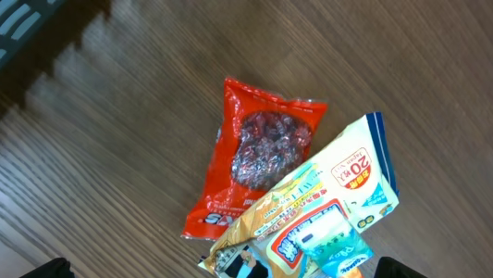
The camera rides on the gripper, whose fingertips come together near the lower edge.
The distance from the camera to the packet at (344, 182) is 0.282 m.
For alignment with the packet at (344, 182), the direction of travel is right.
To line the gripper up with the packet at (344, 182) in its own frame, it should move 0.113 m right and 0.064 m down.
